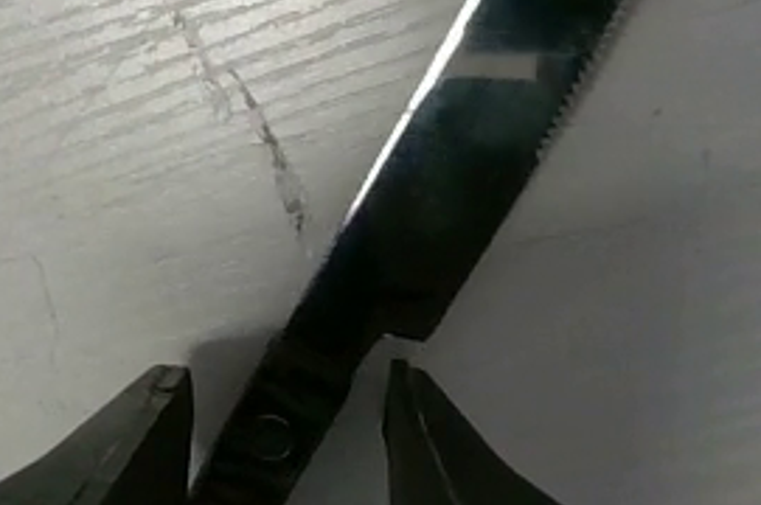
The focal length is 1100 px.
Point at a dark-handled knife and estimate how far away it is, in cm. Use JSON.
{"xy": [537, 21], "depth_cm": 13.4}
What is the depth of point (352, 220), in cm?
14.4
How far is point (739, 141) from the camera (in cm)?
13.5
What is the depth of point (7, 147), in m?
0.149
